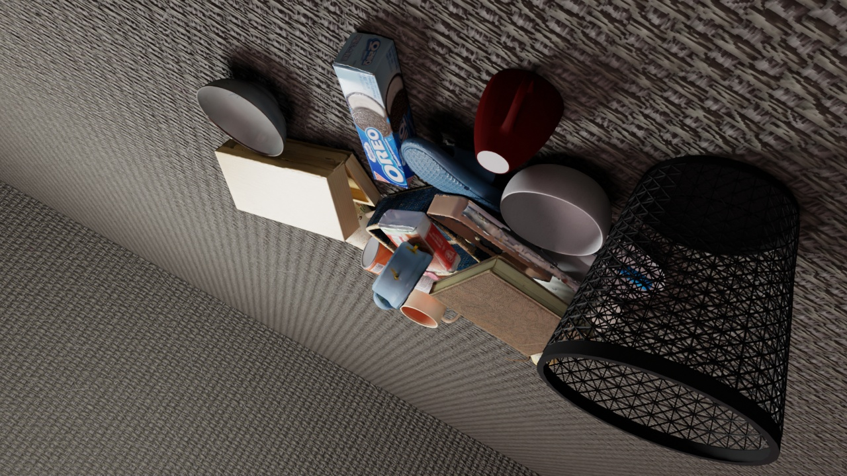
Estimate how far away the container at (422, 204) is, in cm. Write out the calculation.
Endpoints: (369, 219), (489, 256)
Actual span: about 19.9 cm
Span in pixels = sqrt((489 - 369)^2 + (256 - 219)^2) = 126 px
Focal length: about 610 px
Depth = focal length * actual span / span in pixels = 610 * 19.9 / 126 = 96.3 cm
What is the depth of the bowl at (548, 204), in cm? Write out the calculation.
Endpoints: (500, 209), (610, 209)
Actual span: about 13.4 cm
Span in pixels = 610 - 500 = 110 px
Depth = focal length * actual span / span in pixels = 610 * 13.4 / 110 = 74.3 cm
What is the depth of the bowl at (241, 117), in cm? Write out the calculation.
Endpoints: (199, 88), (282, 153)
Actual span: about 15.6 cm
Span in pixels = sqrt((282 - 199)^2 + (153 - 88)^2) = 105 px
Depth = focal length * actual span / span in pixels = 610 * 15.6 / 105 = 90.6 cm
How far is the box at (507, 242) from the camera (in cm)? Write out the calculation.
Endpoints: (440, 194), (573, 291)
Actual span: about 22.2 cm
Span in pixels = sqrt((573 - 440)^2 + (291 - 194)^2) = 165 px
Depth = focal length * actual span / span in pixels = 610 * 22.2 / 165 = 82.1 cm
